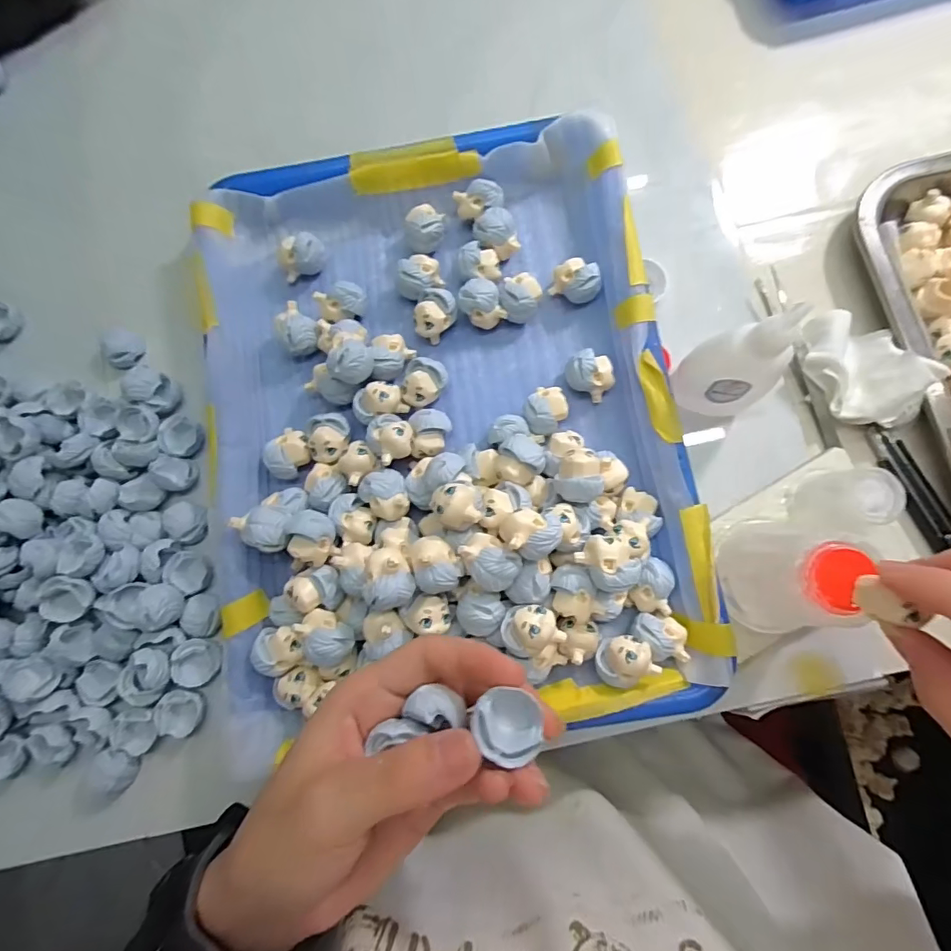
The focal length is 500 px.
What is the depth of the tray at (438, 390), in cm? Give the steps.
Endpoints: (467, 134), (580, 741)
Real span ≈ 33.8 cm
Span in pixels = √((580 - 467)² + (741 - 134)²) = 617 px
Depth = focal length · real span / span in pixels = 500 · 33.8 / 617 = 27.4 cm
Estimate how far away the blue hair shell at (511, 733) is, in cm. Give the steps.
Endpoints: (506, 687), (506, 770)
Real span ≈ 2.8 cm
Span in pixels = 770 - 687 = 83 px
Depth = focal length · real span / span in pixels = 500 · 2.8 / 83 = 16.9 cm
